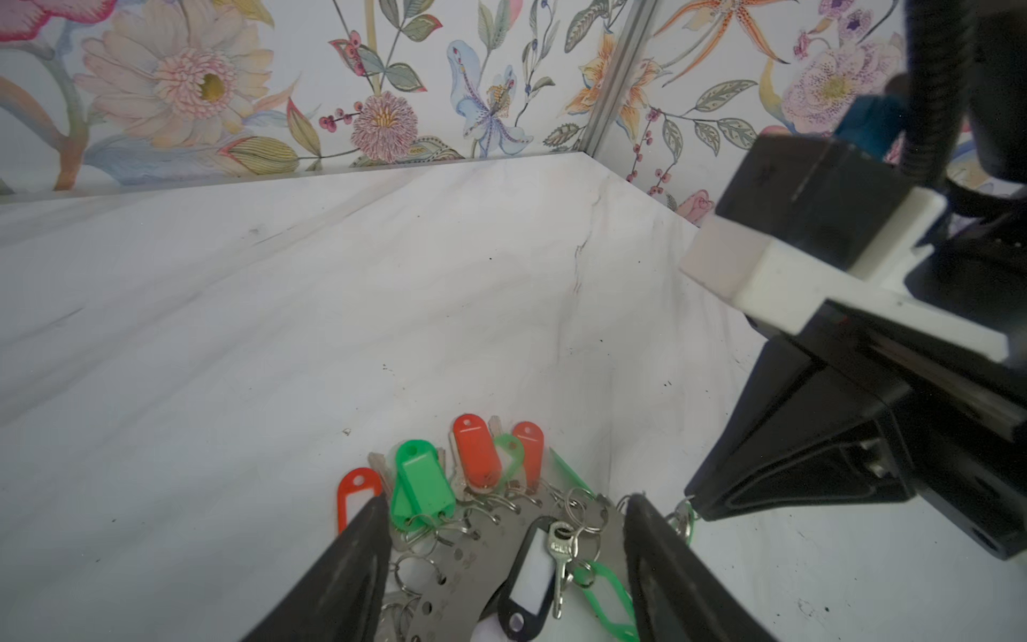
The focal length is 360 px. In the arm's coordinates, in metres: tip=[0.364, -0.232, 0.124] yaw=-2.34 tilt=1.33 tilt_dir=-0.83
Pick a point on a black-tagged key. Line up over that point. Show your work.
Black-tagged key: pixel (528, 583)
Where the gripper would land: (440, 620)
Offset right in the image ≈ 0.038 m
Offset up in the image ≈ 0.012 m
Image right, in the arm's axes = (cos(yaw), sin(yaw)) = (cos(-2.34), sin(-2.34)) = (-0.696, -0.718)
Image up, in the arm's axes = (-sin(yaw), cos(yaw)) = (0.718, -0.696)
Move = offset right × image right + offset up × image up = 0.038 × (-0.696, -0.718) + 0.012 × (0.718, -0.696) = (-0.018, -0.036) m
Target = tip + move = (0.364, -0.232) + (-0.018, -0.036) = (0.346, -0.268) m
Length of the move = √((-0.018)² + (-0.036)²) = 0.040 m
Lined up before the move (within 0.02 m)? 0.040 ≥ 0.02, so no
